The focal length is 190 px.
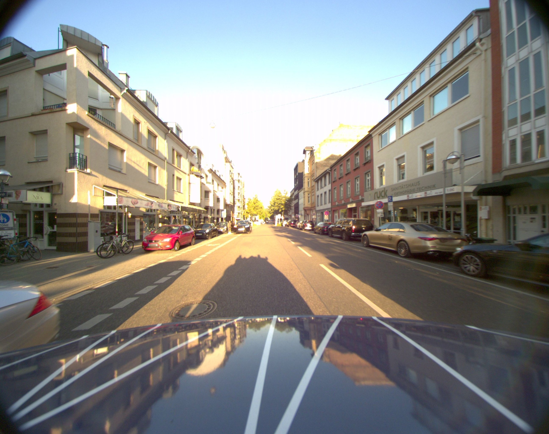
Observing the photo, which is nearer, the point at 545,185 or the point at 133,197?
the point at 545,185

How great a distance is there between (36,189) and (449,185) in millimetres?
21870

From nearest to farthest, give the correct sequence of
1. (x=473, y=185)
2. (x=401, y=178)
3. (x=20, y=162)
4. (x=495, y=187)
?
(x=495, y=187)
(x=473, y=185)
(x=20, y=162)
(x=401, y=178)

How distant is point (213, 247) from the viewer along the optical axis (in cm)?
1260

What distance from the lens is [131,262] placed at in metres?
8.26

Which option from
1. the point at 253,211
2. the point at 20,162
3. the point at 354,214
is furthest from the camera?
the point at 253,211

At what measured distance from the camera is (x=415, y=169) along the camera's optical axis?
521 inches

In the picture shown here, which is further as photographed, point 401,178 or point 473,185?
point 401,178

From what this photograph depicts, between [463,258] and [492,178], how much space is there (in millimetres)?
6009

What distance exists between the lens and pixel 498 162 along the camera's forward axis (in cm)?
843

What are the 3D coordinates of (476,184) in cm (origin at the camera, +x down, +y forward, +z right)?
(-166, 937, 977)

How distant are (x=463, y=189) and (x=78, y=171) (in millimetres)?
19365

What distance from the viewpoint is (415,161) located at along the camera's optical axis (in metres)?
13.3

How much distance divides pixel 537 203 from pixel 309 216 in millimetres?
37178

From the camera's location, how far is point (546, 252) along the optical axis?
164 inches

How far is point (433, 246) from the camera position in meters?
6.89

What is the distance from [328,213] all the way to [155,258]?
71.0ft

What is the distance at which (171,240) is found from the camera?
33.5ft

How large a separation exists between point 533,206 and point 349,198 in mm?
16406

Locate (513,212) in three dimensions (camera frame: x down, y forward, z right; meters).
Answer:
(-0.28, 8.15, 10.04)

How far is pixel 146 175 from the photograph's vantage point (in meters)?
15.6

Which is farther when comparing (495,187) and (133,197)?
(133,197)

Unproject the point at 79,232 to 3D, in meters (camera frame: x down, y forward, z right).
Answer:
(0.68, 9.99, -10.16)
